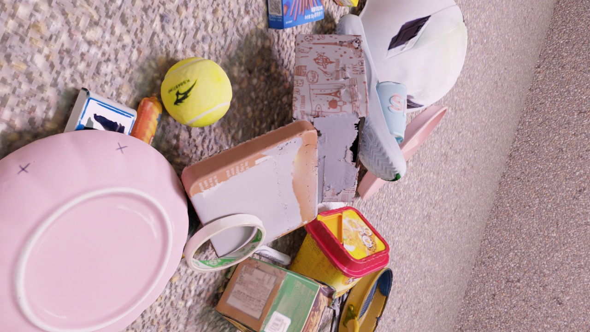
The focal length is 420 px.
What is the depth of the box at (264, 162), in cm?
47.7
